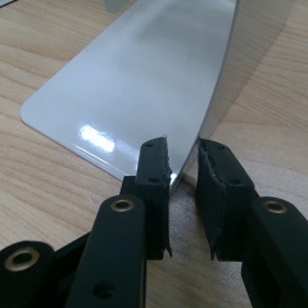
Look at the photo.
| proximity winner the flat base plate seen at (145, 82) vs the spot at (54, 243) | The spot at (54, 243). |
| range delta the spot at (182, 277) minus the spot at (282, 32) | -6.4 cm. |
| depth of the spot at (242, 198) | 7.2 cm. |
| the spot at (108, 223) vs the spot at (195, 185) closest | The spot at (108, 223). |
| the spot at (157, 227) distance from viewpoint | 7.7 cm. |
